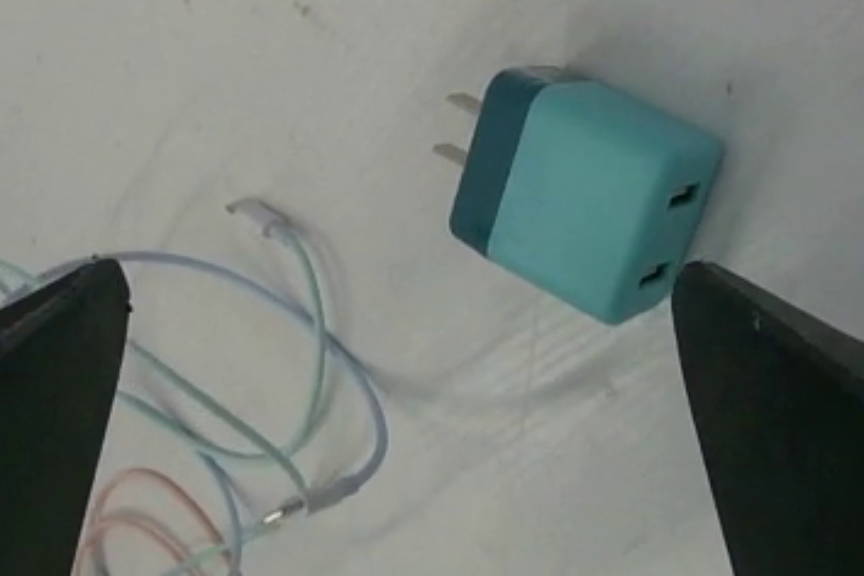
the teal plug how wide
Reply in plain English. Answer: Best guess: 0.050 m.
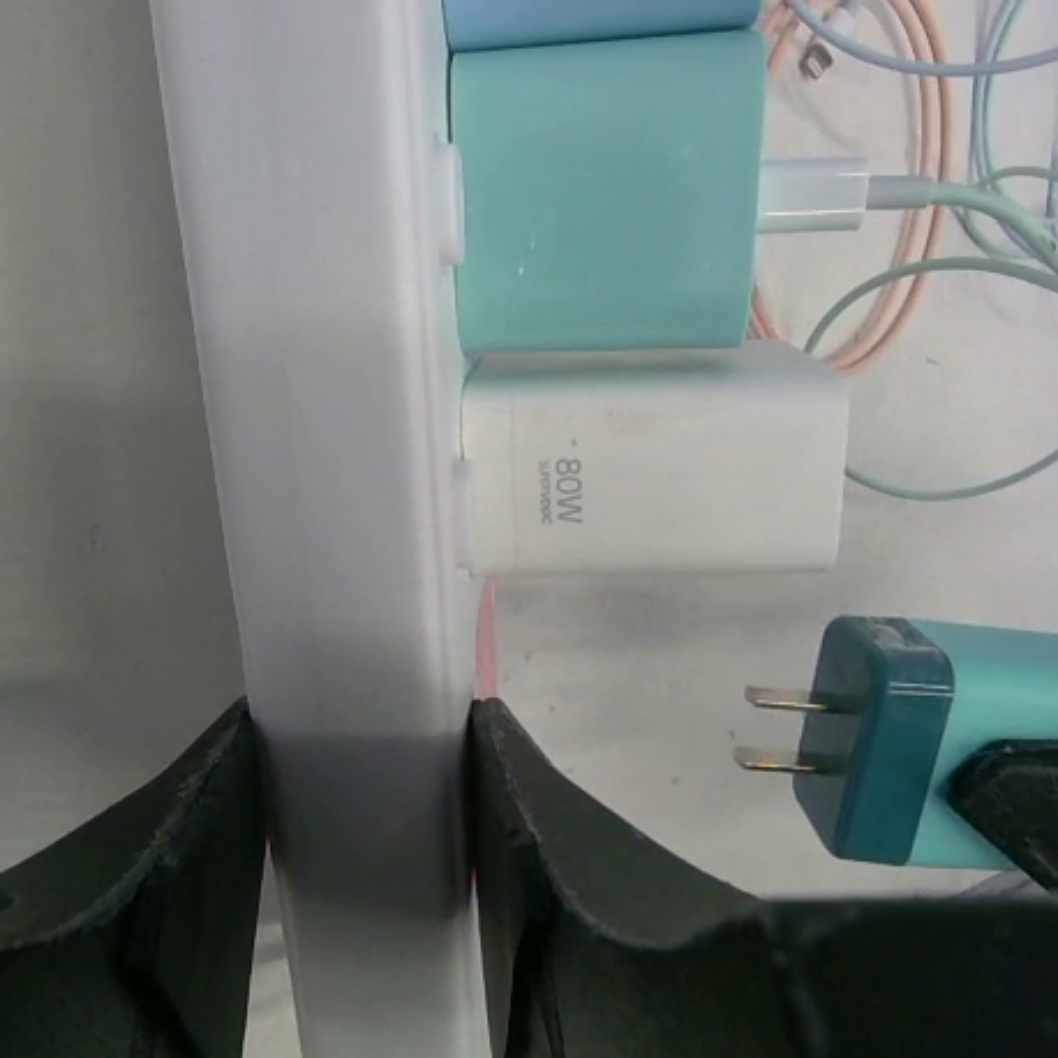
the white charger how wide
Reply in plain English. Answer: Best guess: 0.033 m.
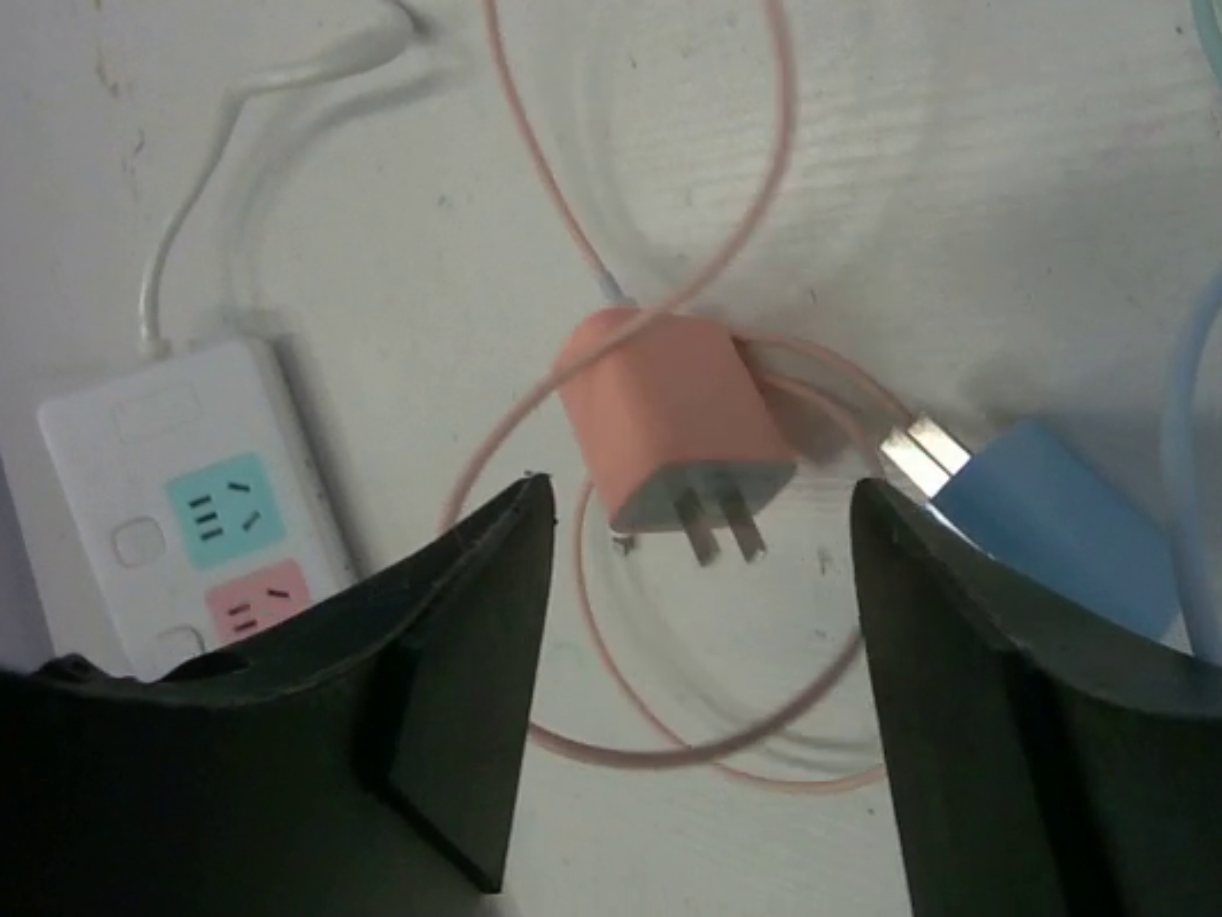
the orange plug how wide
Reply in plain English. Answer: Best guess: 0.041 m.
